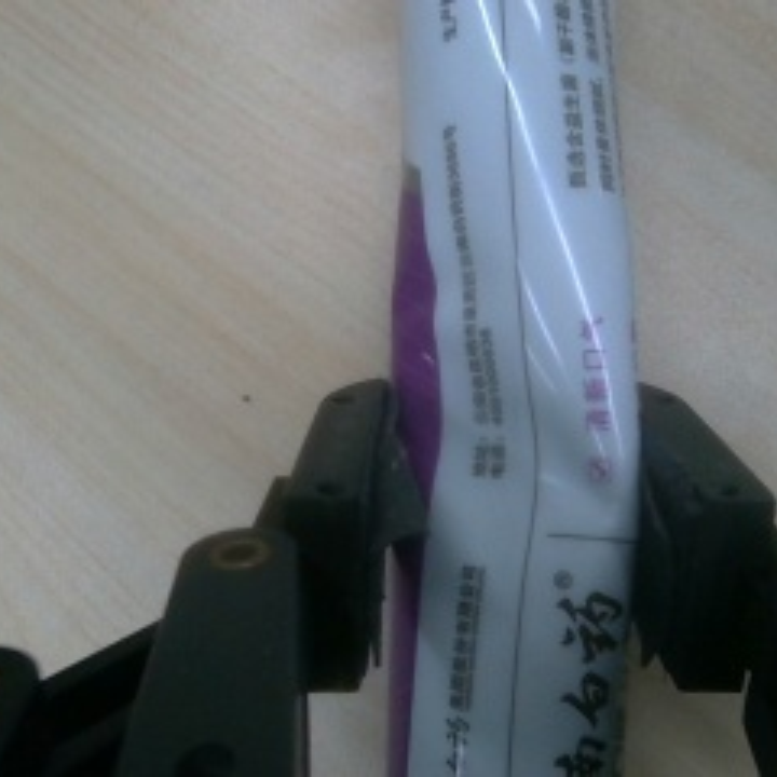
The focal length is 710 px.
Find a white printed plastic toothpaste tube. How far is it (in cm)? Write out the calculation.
Location: (513, 348)
Edges: (398, 386), (634, 390)
Apparent span = √((634 − 398)² + (390 − 386)²) = 236 px
Physical span ≈ 2.8 cm
Depth = focal length × physical span ÷ apparent span = 710 × 2.8 ÷ 236 = 8.4 cm
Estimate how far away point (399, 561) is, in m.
0.08
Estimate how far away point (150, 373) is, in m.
0.13
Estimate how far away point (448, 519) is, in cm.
7.9
